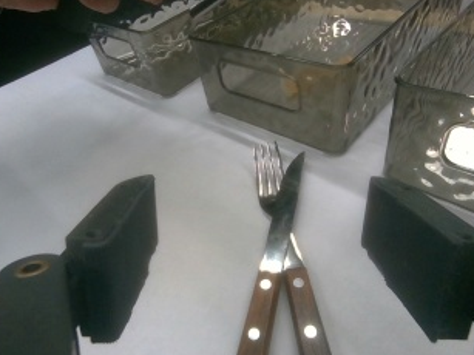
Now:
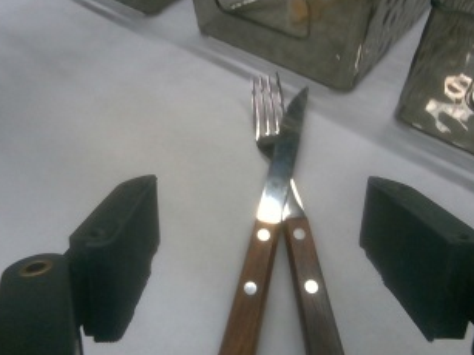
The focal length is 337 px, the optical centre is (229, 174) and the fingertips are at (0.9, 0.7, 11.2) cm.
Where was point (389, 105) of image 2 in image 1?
[378, 164]
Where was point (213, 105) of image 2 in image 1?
[221, 171]
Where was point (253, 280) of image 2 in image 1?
[256, 327]
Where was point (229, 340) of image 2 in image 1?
out of view
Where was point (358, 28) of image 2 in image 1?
[342, 101]
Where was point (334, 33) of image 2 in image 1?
[322, 105]
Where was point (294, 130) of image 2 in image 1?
[292, 189]
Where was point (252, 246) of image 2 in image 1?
[255, 295]
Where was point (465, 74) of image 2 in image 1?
[436, 135]
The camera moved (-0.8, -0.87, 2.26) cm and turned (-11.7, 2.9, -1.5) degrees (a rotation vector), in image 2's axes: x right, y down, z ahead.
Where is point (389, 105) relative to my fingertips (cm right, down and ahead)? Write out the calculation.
Match in image 1: (378, 164)
Lens distortion: small
With the camera's turn undone = (378, 164) rotated by (11.7, -2.9, 1.5) degrees = (363, 98)
Disparity in x = 363 - 389 = -26 px
Pixels from centre = 363 - 229 = 134 px
Depth = (focal length × move right - pixels from centre × move ahead) / disparity = (337 × (-0.8) - 134 × 2.26) / (-26) = (-269.6 - 302.84) / (-26) = -572.44 / (-26) = 22.0 cm
Right of the camera = (x - centre x) × depth / focal length = (389 - 229) × 22.0 / 337 = 10.4 cm
Down from the camera = (y - centre y) × depth / focal length = (105 - 174) × 22.0 / 337 = -4.5 cm
From the fingertips = (right, down, depth) - fingertips = (10.4, -4.5, 22.0) - (0.9, 0.7, 11.2) = (9.5, -5.2, 10.8) cm
Between the fingers? no
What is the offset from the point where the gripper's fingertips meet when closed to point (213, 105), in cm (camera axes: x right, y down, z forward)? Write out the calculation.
Match in image 1: (221, 171)
Lens distortion: small
With the camera's turn undone = (221, 171) rotated by (11.7, -2.9, 1.5) degrees = (204, 101)
Disparity in x = 204 - 213 = -9 px, too small to triangulate
Estimated depth ≈ 24.4 cm
Right of the camera = (x - centre x) × depth / focal length = (213 - 229) × 24.4 / 337 = -1.2 cm
Down from the camera = (y - centre y) × depth / focal length = (105 - 174) × 24.4 / 337 = -5.0 cm
From the fingertips = (right, down, depth) - fingertips = (-1.2, -5.0, 24.4) - (0.9, 0.7, 11.2) = (-2.1, -5.7, 13.2) cm
Between the fingers? no
